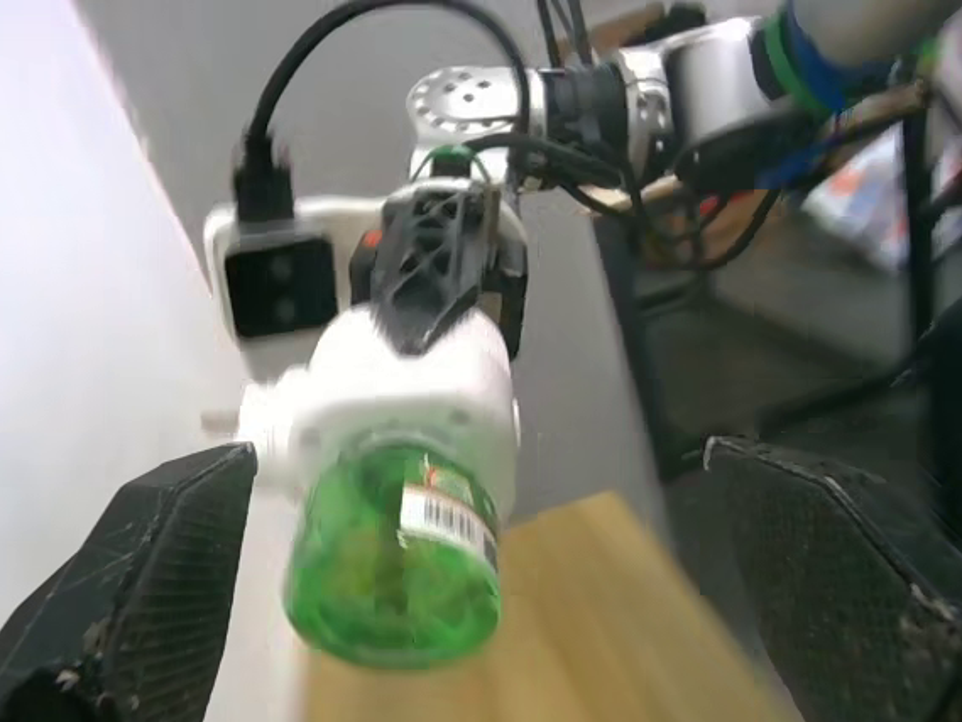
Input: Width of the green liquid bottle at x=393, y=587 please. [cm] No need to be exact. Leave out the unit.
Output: 4
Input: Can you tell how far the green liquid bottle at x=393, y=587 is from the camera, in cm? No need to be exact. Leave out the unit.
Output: 12
